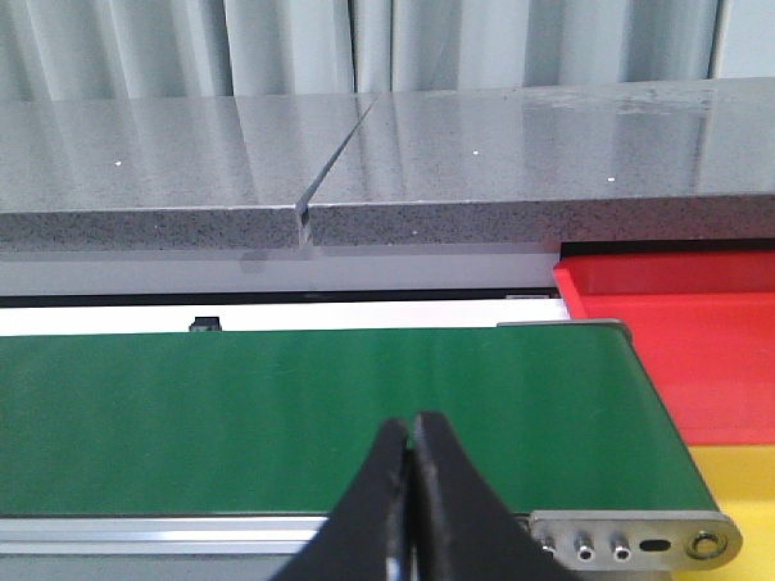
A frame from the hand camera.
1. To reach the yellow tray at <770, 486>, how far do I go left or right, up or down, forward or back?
right: 187 millimetres, down: 142 millimetres and forward: 182 millimetres
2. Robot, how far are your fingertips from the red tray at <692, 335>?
roughly 437 millimetres
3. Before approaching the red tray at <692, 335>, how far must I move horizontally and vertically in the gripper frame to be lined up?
right: 216 millimetres and down: 133 millimetres
